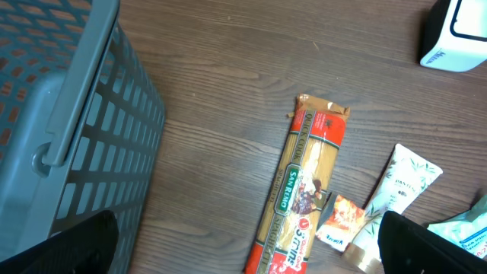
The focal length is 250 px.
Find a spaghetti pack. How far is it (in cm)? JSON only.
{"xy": [297, 200], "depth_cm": 37.2}
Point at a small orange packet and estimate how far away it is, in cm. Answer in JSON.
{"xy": [340, 223], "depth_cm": 37.1}
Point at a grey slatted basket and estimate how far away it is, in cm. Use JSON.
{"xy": [81, 106], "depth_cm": 15.9}
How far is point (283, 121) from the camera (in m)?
0.430
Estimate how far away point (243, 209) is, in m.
0.405
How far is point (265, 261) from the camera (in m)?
0.361
